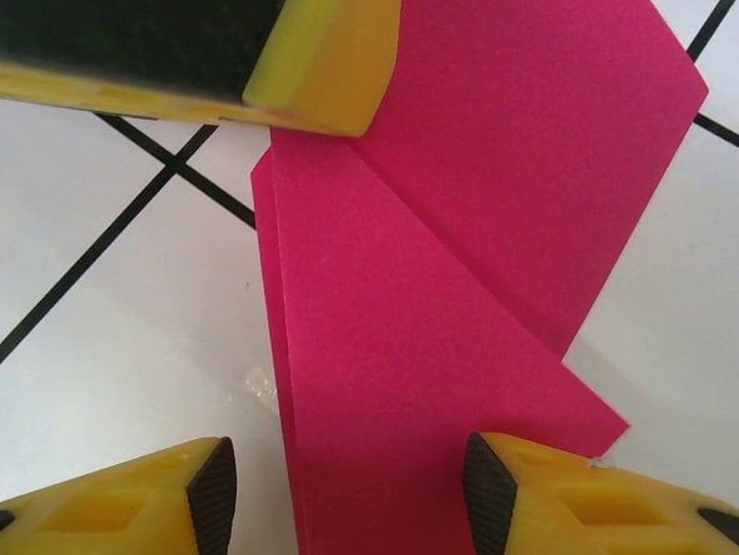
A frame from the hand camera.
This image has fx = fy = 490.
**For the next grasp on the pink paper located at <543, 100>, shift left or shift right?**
Right.

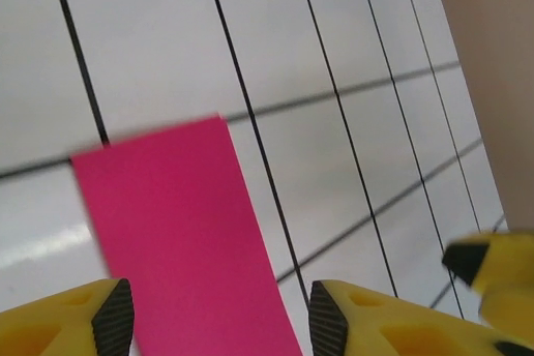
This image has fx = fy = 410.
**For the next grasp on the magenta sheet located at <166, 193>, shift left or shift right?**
Left.

